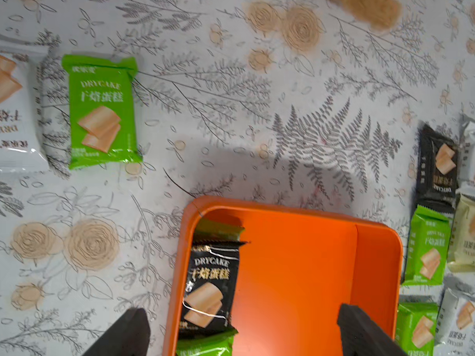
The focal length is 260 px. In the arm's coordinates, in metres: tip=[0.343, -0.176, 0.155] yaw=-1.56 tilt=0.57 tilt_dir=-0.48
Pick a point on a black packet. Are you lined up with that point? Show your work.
Black packet: pixel (214, 256)
Spot straight below the gripper: (195, 243)
Error right in the image ≈ 0.015 m
Error up in the image ≈ -0.011 m
Image right, in the arm's axes = (cos(yaw), sin(yaw)) = (cos(-1.56), sin(-1.56)) = (0.011, -1.000)
Image up, in the arm's axes = (-sin(yaw), cos(yaw)) = (1.000, 0.011)
Move = error right × image right + error up × image up = 0.015 × (0.011, -1.000) + (-0.011) × (1.000, 0.011) = (-0.011, -0.015) m
Target = tip + move = (0.343, -0.176) + (-0.011, -0.015) = (0.332, -0.191) m
Length of the move = √((-0.011)² + (-0.015)²) = 0.019 m
Lined up (within 0.02 m)? 0.019 < 0.02, so yes
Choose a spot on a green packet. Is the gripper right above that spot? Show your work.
Green packet: pixel (100, 79)
Spot straight below the gripper: (195, 243)
Error right in the image ≈ -0.072 m
Error up in the image ≈ 0.118 m
Image right, in the arm's axes = (cos(yaw), sin(yaw)) = (cos(-1.56), sin(-1.56)) = (0.011, -1.000)
Image up, in the arm's axes = (-sin(yaw), cos(yaw)) = (1.000, 0.011)
Move = error right × image right + error up × image up = -0.072 × (0.011, -1.000) + 0.118 × (1.000, 0.011) = (0.117, 0.073) m
Target = tip + move = (0.343, -0.176) + (0.117, 0.073) = (0.460, -0.103) m
Length of the move = √(0.117² + 0.073²) = 0.138 m
Lined up (within 0.02 m)? 0.138 ≥ 0.02, so no
